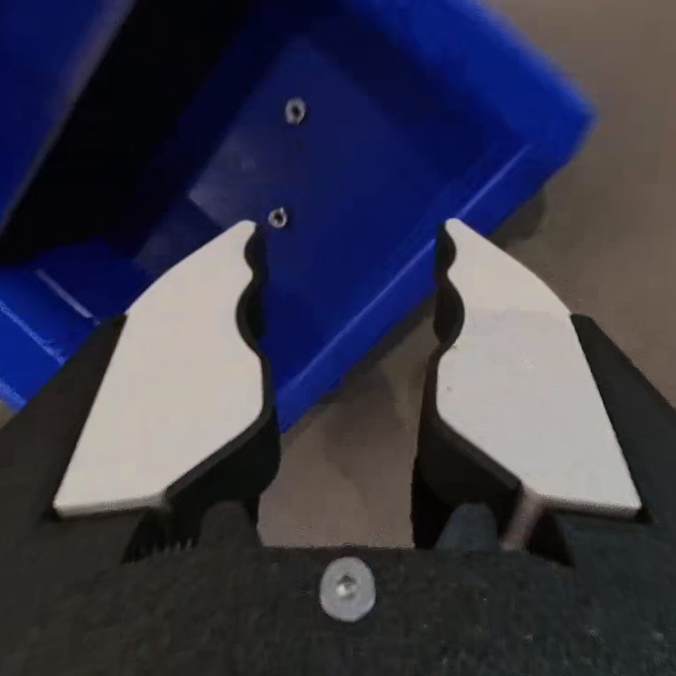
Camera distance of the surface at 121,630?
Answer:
52 millimetres
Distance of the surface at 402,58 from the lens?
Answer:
199 millimetres
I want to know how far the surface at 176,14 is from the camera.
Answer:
169 millimetres
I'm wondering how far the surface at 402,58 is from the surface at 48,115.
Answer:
197 millimetres
